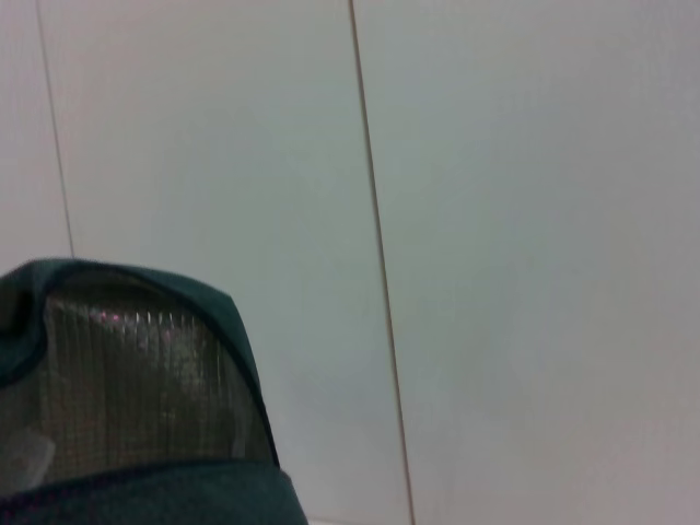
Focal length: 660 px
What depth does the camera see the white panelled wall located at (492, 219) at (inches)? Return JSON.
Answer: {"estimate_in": 16.7}
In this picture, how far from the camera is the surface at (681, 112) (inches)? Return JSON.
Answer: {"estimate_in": 14.2}
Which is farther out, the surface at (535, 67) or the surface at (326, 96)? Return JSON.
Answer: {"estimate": "surface at (326, 96)"}
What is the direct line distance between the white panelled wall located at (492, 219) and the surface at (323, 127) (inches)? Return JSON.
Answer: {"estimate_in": 5.8}
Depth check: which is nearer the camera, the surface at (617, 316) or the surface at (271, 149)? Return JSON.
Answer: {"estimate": "surface at (617, 316)"}
